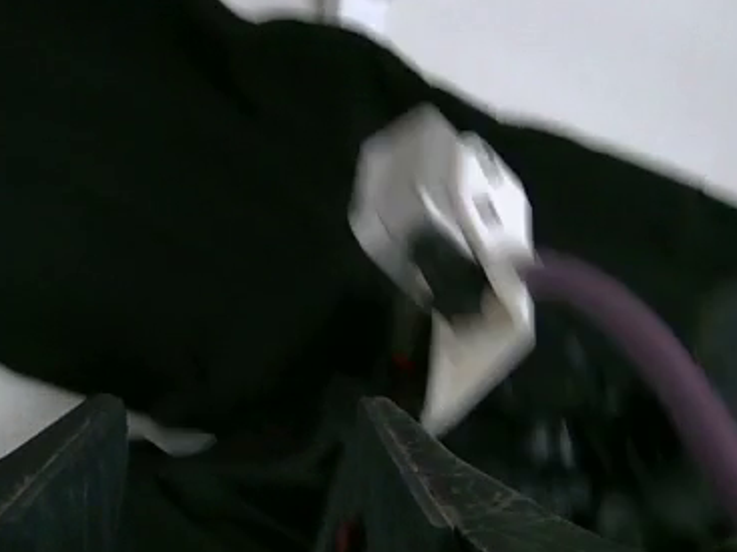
Tell me by how much point (703, 57) is farther from the camera than point (298, 71). In metres, please.
0.16 meters.
Point (243, 490) and point (91, 15): which of them is farther from the lens?
Point (91, 15).
Depth estimate for point (571, 73), please. In metres, please.
0.51 meters.
Nearer to camera: point (231, 478), or point (729, 446)?
Point (729, 446).
How far is point (91, 15) located from point (298, 71)? In metres, please.
0.11 meters.
Find the real distance, not the image one, between point (729, 446) and point (243, 490). In metres, please.
0.17 meters.
Point (231, 478) is how far from point (571, 73)? In metres, please.
0.35 meters.
